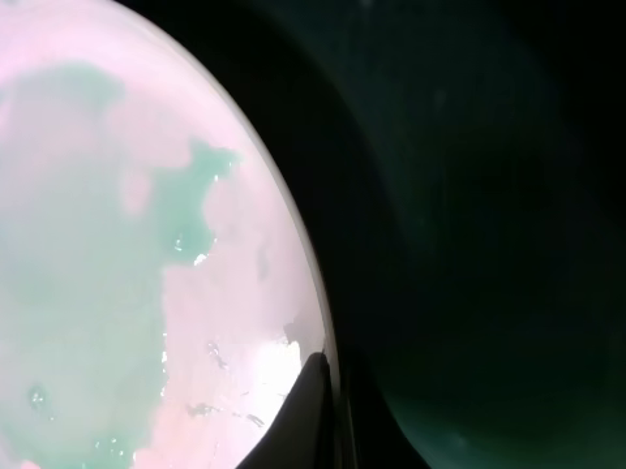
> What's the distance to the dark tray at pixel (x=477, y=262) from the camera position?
9 cm
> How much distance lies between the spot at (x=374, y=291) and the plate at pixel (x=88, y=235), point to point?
8 cm
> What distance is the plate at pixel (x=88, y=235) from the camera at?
12 cm
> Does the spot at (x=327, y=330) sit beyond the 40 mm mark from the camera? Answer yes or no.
yes
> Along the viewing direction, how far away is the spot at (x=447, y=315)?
9 cm
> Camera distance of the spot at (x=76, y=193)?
12 cm
